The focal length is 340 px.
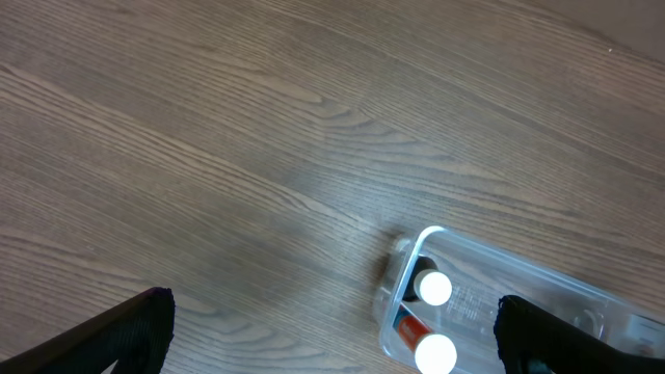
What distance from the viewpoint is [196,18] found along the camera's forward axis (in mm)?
418

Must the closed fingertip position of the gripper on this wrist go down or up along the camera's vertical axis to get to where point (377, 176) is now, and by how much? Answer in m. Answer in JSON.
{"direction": "up", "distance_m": 0.048}

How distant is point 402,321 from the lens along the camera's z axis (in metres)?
0.32

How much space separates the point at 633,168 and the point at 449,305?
12.79 inches

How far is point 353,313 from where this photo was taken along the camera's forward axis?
40.3cm

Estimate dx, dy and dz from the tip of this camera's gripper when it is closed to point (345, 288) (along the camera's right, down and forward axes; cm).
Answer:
(1.5, 8.7, 30.9)

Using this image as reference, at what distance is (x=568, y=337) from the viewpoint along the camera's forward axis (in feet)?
0.22

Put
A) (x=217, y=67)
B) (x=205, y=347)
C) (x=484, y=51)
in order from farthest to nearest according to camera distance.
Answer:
(x=484, y=51)
(x=217, y=67)
(x=205, y=347)

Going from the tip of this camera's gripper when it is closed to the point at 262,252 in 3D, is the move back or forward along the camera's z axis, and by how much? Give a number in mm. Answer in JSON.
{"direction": "forward", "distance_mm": 303}

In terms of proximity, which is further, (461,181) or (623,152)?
(623,152)

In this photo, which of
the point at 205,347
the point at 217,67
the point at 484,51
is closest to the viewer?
the point at 205,347

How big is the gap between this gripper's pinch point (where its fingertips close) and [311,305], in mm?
322

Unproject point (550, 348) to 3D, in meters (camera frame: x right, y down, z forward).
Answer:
(0.047, 0.035, 0.072)

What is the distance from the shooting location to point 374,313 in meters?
0.41

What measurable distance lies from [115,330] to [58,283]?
0.41m

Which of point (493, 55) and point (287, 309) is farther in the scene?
point (493, 55)

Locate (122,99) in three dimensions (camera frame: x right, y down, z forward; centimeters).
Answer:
(-25.2, -10.6, 39.8)

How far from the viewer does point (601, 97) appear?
0.47 m

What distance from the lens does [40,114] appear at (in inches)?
15.23

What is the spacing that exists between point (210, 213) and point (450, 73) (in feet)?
1.16

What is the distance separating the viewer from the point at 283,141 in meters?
0.41

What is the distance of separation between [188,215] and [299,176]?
0.452 feet

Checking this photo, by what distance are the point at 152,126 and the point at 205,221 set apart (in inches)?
5.14

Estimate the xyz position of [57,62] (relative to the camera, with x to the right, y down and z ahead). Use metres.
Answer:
(-0.326, -0.148, 0.394)

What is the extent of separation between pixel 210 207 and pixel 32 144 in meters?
0.21

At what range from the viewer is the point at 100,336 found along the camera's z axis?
0.07m

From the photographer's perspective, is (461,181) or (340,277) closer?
(340,277)
